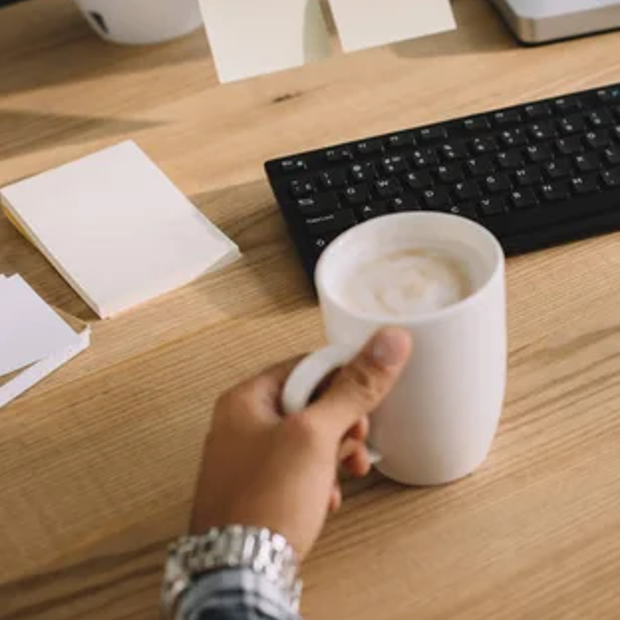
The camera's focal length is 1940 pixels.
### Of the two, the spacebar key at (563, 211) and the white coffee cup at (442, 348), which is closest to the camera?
white coffee cup

